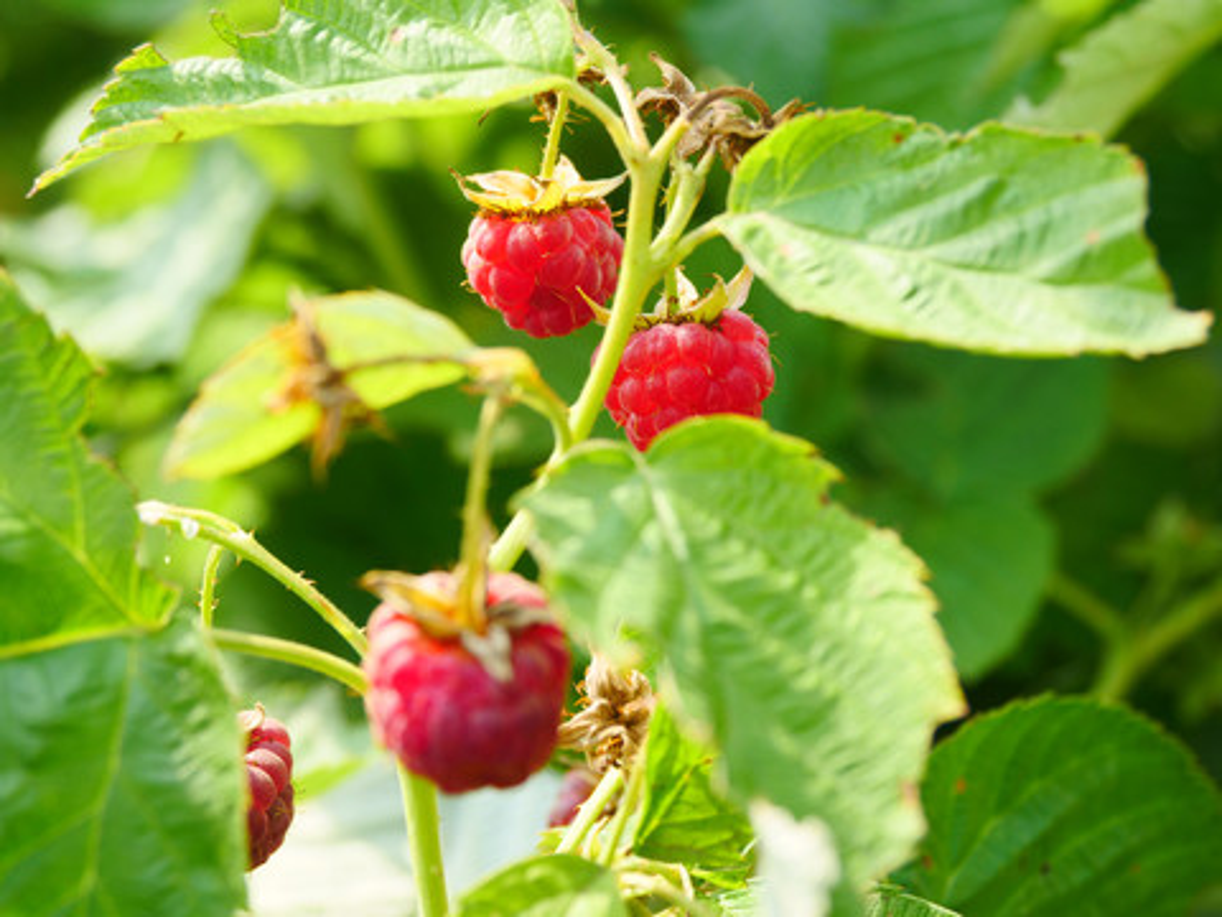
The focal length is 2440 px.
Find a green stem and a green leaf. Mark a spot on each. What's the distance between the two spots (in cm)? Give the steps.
Green stem: at (477, 520), depth ≈ 21.7 cm
Green leaf: at (955, 235), depth ≈ 23.4 cm
Difference across the image ≈ 5.2 cm
Depth difference = 23.4 - 21.7 = 1.7 cm
Total distance = √(difference across the image² + depth difference²) = √(5.2² + 1.7²) = 5.5 cm
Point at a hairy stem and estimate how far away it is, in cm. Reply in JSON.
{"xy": [255, 556], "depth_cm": 25.2}
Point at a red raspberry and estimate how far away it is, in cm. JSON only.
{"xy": [464, 694], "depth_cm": 21.9}
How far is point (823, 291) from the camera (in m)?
0.230
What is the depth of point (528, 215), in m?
0.287
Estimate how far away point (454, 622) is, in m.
0.222
